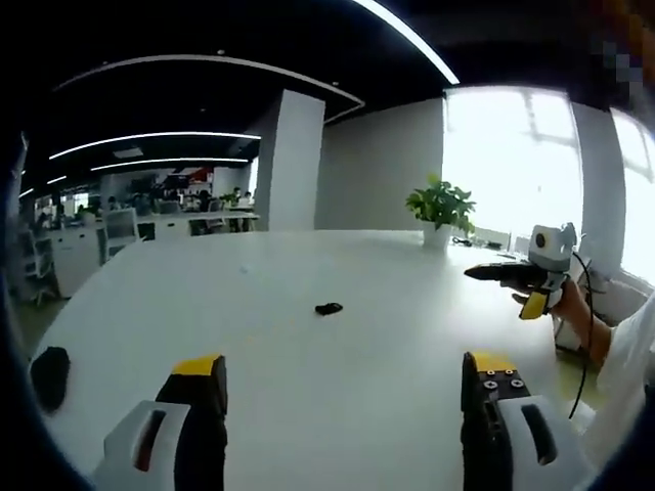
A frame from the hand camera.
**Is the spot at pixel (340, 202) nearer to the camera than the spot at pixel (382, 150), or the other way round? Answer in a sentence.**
When the spot at pixel (382, 150) and the spot at pixel (340, 202) are compared by distance to the camera, the closer is the spot at pixel (382, 150).

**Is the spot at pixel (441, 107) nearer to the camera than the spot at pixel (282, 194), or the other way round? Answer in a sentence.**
When the spot at pixel (282, 194) and the spot at pixel (441, 107) are compared by distance to the camera, the closer is the spot at pixel (441, 107).

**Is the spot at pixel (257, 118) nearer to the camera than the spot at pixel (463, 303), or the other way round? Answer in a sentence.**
When the spot at pixel (463, 303) and the spot at pixel (257, 118) are compared by distance to the camera, the closer is the spot at pixel (463, 303).

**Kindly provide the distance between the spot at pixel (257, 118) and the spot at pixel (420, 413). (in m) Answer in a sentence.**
The direct distance between the spot at pixel (257, 118) and the spot at pixel (420, 413) works out to 4.52 metres.

